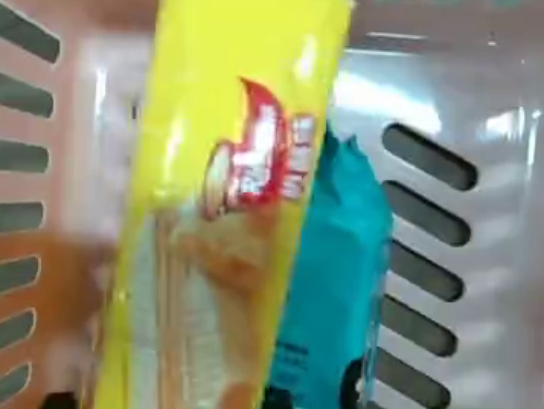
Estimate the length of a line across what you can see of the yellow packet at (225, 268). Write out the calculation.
Real size: about 3.0 cm
Opposite edges: (118, 248), (288, 281)
Size in the image = sqrt((288 - 118)^2 + (281 - 248)^2) = 173 px
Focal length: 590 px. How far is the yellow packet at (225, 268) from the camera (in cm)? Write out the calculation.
Depth = focal length * real size / size in the image = 590 * 3.0 / 173 = 10.2 cm
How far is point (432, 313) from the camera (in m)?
0.191
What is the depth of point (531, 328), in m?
0.180
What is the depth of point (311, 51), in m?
0.100
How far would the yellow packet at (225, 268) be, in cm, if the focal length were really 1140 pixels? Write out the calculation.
Depth = focal length * real size / size in the image = 1140 * 3.0 / 173 = 19.8 cm
